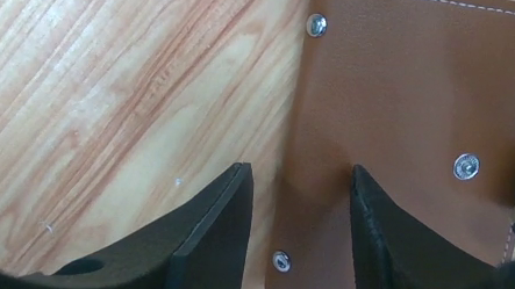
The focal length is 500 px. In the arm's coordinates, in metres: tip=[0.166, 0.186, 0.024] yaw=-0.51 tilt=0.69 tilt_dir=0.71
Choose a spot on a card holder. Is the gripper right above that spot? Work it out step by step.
Card holder: pixel (431, 63)
Going straight down, the gripper lands at: (291, 167)
Offset right in the image ≈ 0.044 m
Offset up in the image ≈ 0.032 m
Image right, in the arm's axes = (cos(yaw), sin(yaw)) = (cos(-0.51), sin(-0.51)) = (0.873, -0.488)
Image up, in the arm's axes = (-sin(yaw), cos(yaw)) = (0.488, 0.873)
Move = offset right × image right + offset up × image up = 0.044 × (0.873, -0.488) + 0.032 × (0.488, 0.873) = (0.054, 0.006) m
Target = tip + move = (0.166, 0.186) + (0.054, 0.006) = (0.220, 0.192) m
Distance to move = √(0.054² + 0.006²) = 0.054 m
Lined up (within 0.02 m)? 0.054 ≥ 0.02, so no
